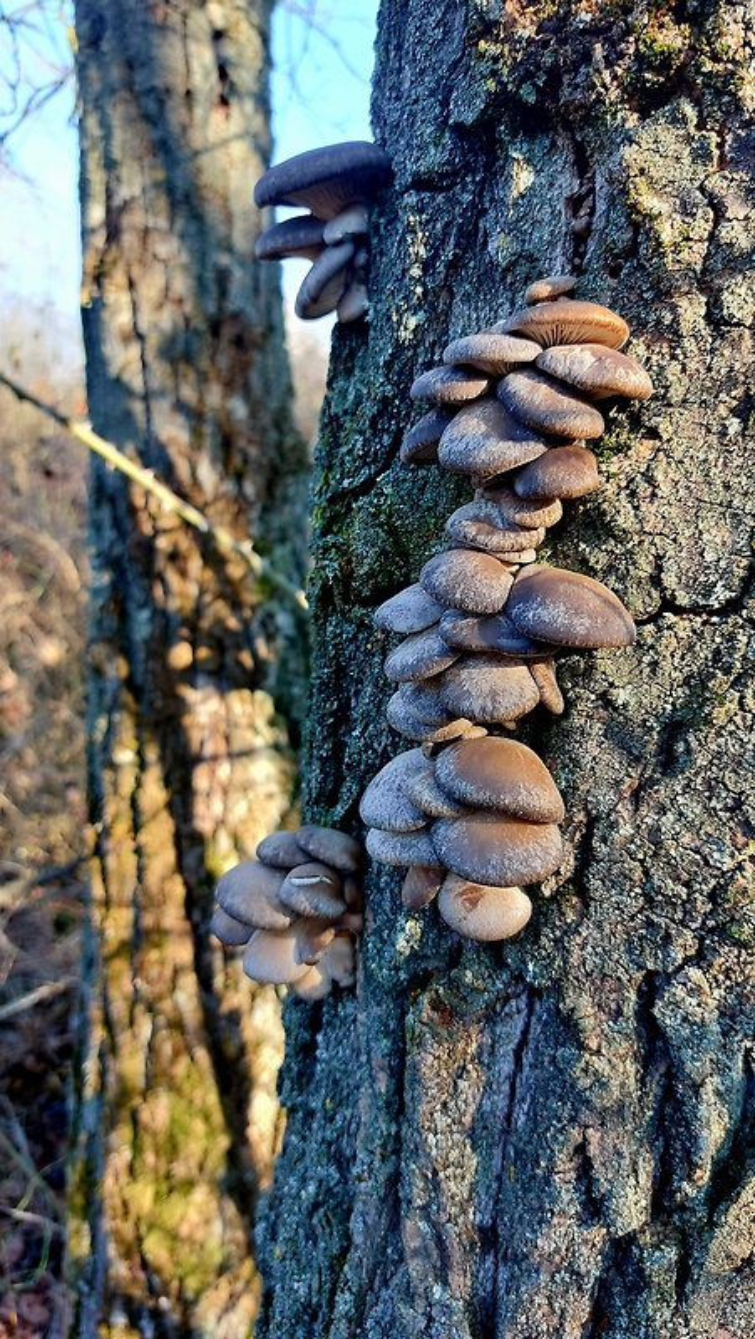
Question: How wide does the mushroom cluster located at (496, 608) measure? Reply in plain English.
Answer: It's about 4.6 in across.

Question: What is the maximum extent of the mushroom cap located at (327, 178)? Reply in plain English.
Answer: I'd say 3.3 in.

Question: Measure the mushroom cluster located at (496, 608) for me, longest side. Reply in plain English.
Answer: It's 12.2 in long.

